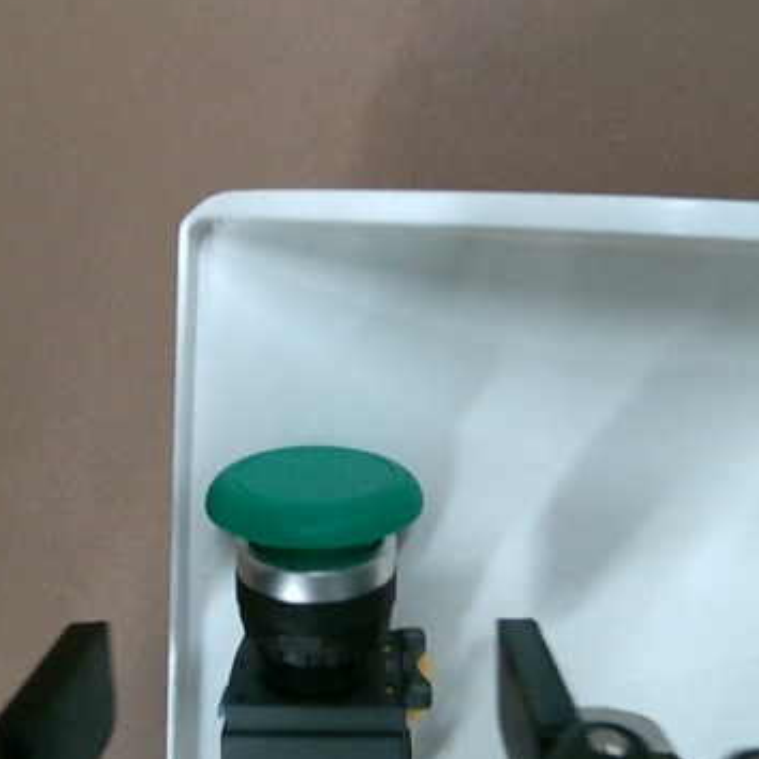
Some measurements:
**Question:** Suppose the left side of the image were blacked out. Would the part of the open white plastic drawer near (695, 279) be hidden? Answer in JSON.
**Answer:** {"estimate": "no"}

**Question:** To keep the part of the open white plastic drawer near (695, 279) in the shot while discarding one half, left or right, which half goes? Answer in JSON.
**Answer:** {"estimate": "left"}

